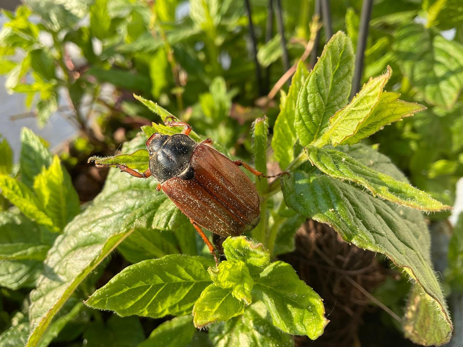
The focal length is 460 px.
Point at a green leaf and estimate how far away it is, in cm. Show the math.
Position in the image: (370, 179)
Edge pixels: (304, 150), (448, 208)
Size in pixels = √((448 - 304)² + (208 - 150)²) = 155 px
Real size ≈ 2.9 cm
Distance from the camera = focal length · real size / size in pixels = 460 · 2.9 / 155 = 8.6 cm
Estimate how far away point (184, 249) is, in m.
0.124
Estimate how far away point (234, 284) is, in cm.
9.4
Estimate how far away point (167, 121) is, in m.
0.107
